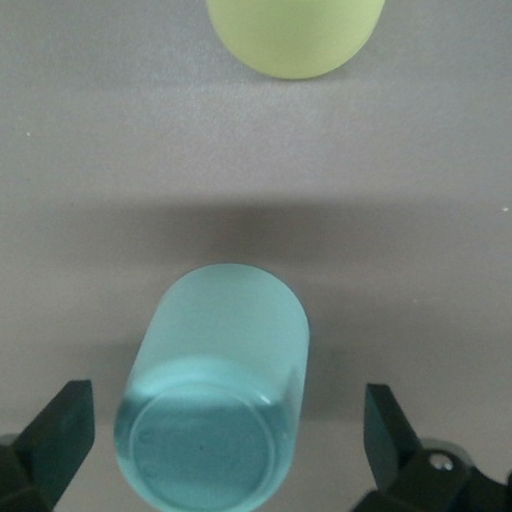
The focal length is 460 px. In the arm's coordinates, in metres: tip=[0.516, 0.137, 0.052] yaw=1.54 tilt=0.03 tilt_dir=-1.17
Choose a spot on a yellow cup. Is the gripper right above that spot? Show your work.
Yellow cup: at (294, 4)
Where the gripper would land: (234, 395)
Offset right in the picture ≈ 0.020 m
Offset up in the picture ≈ 0.126 m
Picture right, in the arm's axes = (cos(yaw), sin(yaw)) = (cos(1.54), sin(1.54)) = (0.031, 1.000)
Picture up, in the arm's axes = (-sin(yaw), cos(yaw)) = (-1.000, 0.031)
Move = offset right × picture right + offset up × picture up = 0.020 × (0.031, 1.000) + 0.126 × (-1.000, 0.031) = (-0.125, 0.024) m
Goal = tip + move = (0.516, 0.137) + (-0.125, 0.024) = (0.391, 0.161) m
Distance to move = √((-0.125)² + 0.024²) = 0.127 m
Lined up (within 0.02 m)? 0.127 ≥ 0.02, so no
